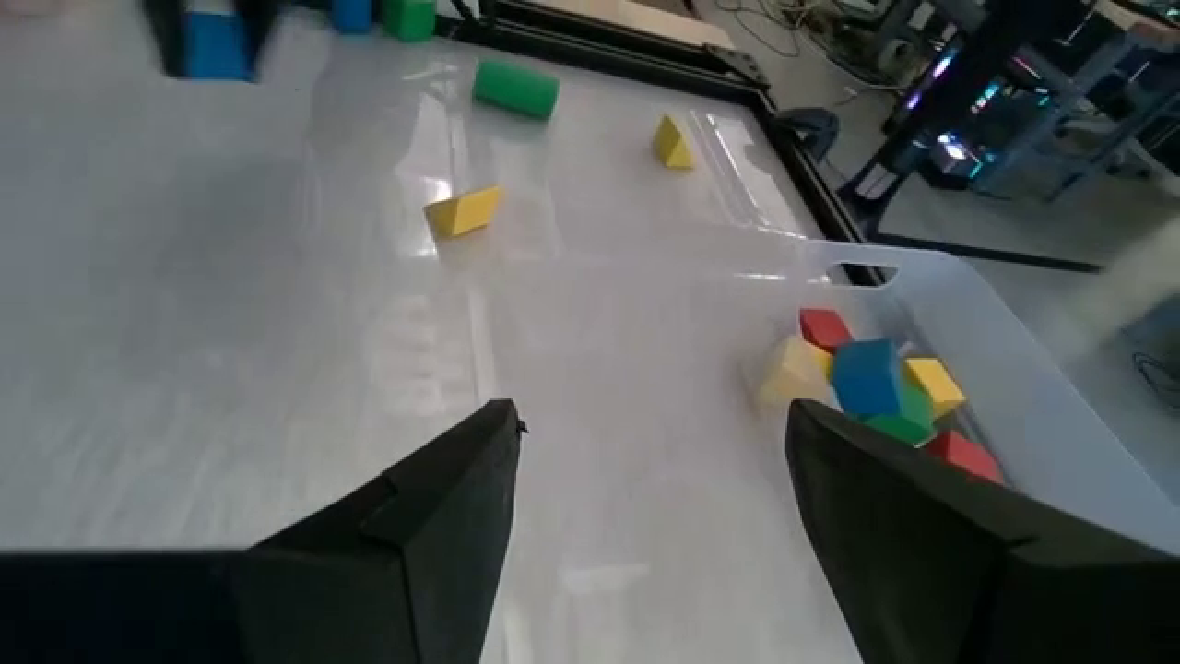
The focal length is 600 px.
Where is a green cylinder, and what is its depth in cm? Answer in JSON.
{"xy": [519, 89], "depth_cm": 44.7}
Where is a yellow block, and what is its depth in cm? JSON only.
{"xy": [456, 214], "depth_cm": 34.9}
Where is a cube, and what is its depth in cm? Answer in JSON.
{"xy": [821, 323], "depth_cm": 36.0}
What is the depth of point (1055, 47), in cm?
259.8
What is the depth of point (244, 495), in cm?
23.3
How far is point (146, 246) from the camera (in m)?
0.288
